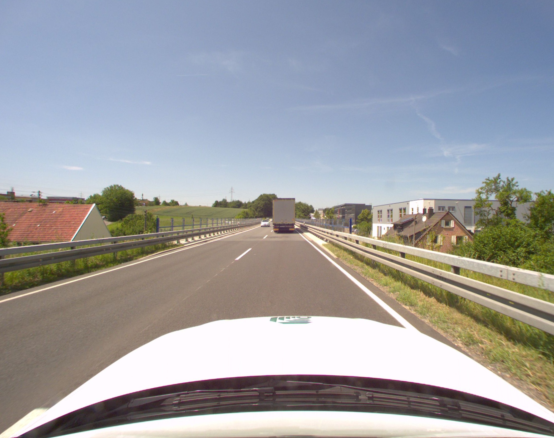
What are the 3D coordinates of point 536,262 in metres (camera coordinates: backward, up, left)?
(-13.37, -2.36, -14.16)

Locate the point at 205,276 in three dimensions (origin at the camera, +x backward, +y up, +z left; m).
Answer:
(-7.30, -1.60, 2.02)

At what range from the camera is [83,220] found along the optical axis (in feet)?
135

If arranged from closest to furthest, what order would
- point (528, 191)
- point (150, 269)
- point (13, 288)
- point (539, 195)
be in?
point (13, 288)
point (150, 269)
point (539, 195)
point (528, 191)

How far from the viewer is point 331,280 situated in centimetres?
653

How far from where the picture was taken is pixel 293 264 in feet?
29.2

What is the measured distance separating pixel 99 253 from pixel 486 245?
21.6 m

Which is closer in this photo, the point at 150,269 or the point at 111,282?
the point at 111,282

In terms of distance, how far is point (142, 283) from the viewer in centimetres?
650

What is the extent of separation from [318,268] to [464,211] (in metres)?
86.0

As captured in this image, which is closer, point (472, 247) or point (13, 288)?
point (13, 288)

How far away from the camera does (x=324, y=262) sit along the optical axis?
9.34 m

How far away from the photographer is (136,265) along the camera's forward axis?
9318 millimetres

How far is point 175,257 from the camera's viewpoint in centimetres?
1118

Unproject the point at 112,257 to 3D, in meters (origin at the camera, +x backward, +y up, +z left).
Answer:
(-10.10, -1.48, 6.32)

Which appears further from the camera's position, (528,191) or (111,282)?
(528,191)

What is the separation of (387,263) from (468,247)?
629 inches

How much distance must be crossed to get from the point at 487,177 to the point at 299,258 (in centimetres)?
1824

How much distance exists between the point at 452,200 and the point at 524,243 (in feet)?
231

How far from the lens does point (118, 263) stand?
380 inches

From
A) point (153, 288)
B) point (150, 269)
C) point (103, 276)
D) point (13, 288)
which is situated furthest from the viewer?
point (150, 269)

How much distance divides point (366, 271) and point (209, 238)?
1618 cm

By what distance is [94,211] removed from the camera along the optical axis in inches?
1691
